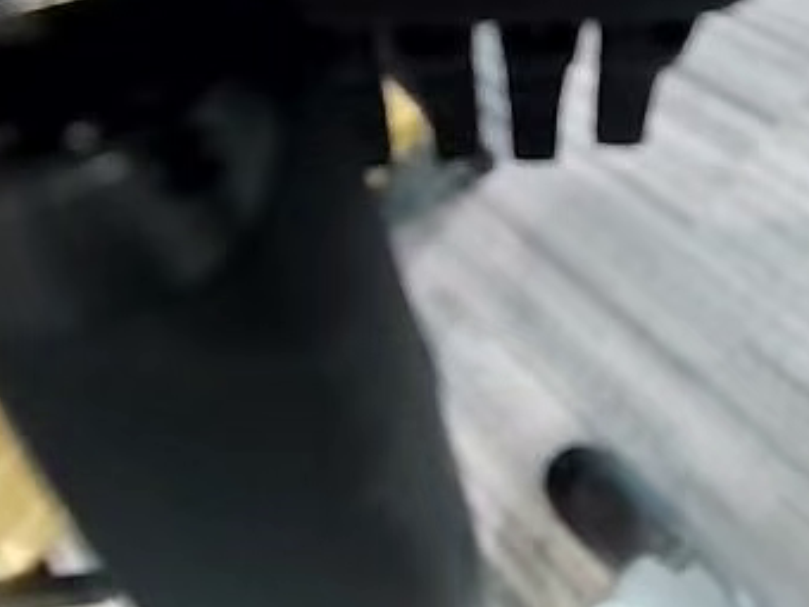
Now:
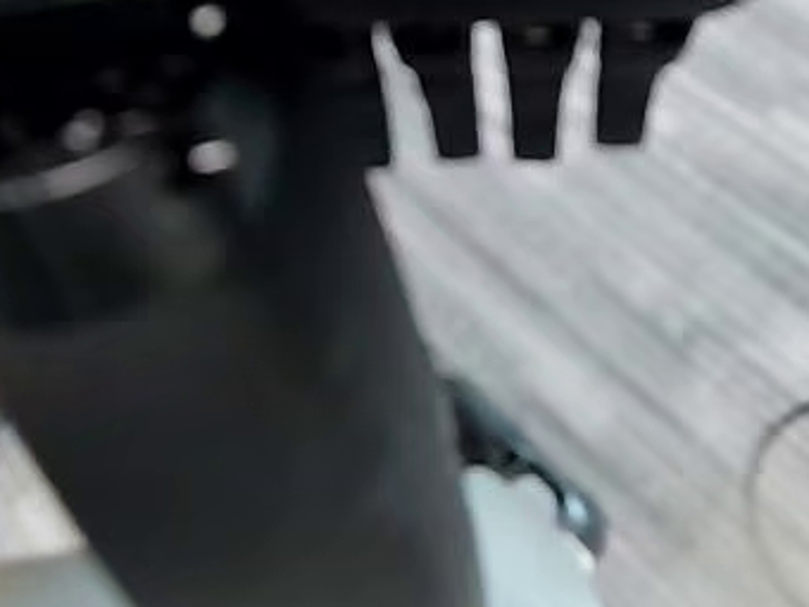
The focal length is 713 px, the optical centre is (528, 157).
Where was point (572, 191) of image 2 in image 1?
[718, 252]
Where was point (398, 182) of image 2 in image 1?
[538, 243]
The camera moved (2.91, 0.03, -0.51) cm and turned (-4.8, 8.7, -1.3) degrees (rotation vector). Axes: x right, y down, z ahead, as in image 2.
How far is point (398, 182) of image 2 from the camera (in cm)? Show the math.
Same point in image 1: (538, 243)
Lens distortion: small
Corrected for the turn = (538, 243) rotated by (4.8, -8.7, 1.3) degrees = (428, 182)
Shift in x = 428 − 398 = 30 px
Pixels from centre = 428 − 528 = -100 px
Depth = (focal length × move right − pixels from centre × move ahead) / shift = (713 × 2.91 − (-100) × (-0.51)) / 30 = (2074.83 − 51) / 30 = 2023.83 / 30 = 67.5 cm
